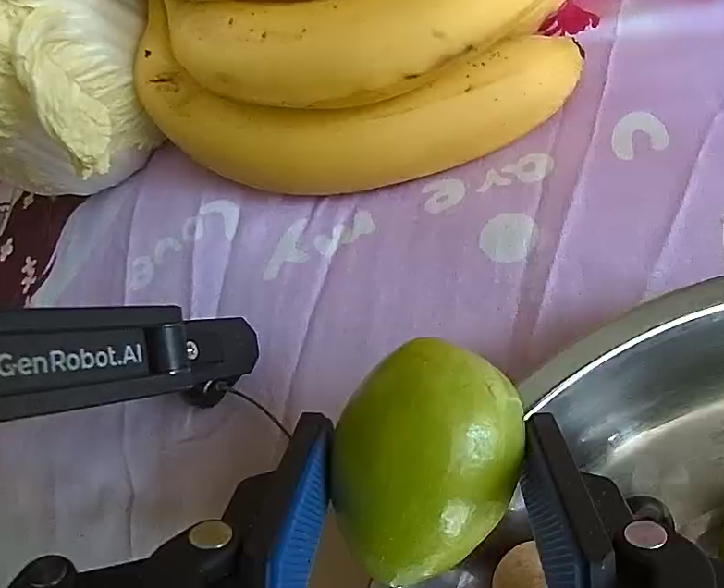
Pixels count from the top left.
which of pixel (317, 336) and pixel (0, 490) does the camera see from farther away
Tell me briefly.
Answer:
pixel (0, 490)
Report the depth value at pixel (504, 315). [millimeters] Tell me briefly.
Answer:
About 170 mm.
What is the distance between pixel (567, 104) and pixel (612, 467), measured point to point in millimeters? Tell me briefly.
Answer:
roughly 128 mm
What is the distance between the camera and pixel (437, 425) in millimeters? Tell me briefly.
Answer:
Maybe 101 mm.
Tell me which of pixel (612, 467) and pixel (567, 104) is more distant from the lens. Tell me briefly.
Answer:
Pixel (567, 104) is further away.
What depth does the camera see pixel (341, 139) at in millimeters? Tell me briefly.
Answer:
I'd estimate 191 mm.
